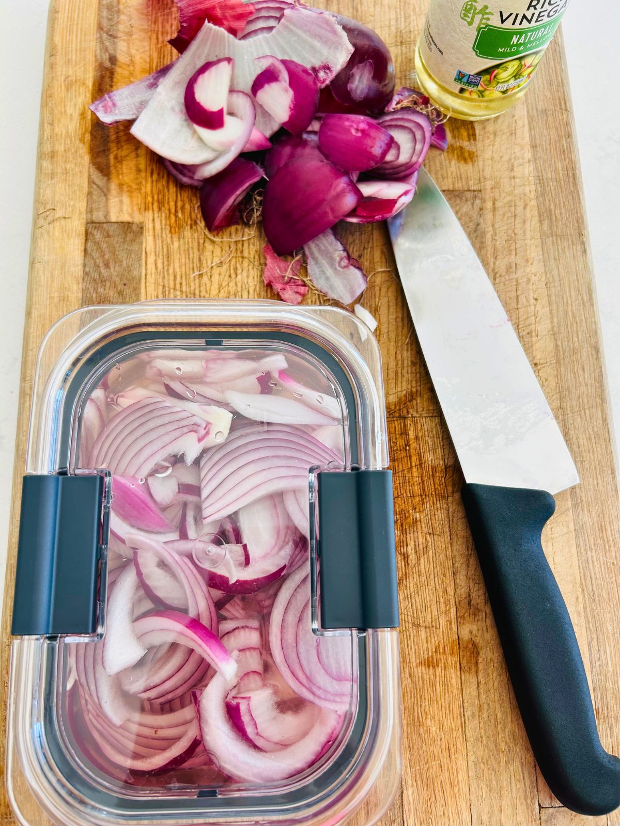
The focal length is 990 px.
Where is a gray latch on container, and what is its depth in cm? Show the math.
Location: (60, 556)
Opposite edges: (49, 635), (68, 477)
Size in the image = sqrt((68 - 49)^2 + (635 - 477)^2) = 159 px
Real size: about 6.2 cm
Distance = focal length * real size / size in the image = 990 * 6.2 / 159 = 38.6 cm
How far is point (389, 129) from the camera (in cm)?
47.1
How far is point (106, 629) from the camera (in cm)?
38.8
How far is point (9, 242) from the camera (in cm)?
55.2
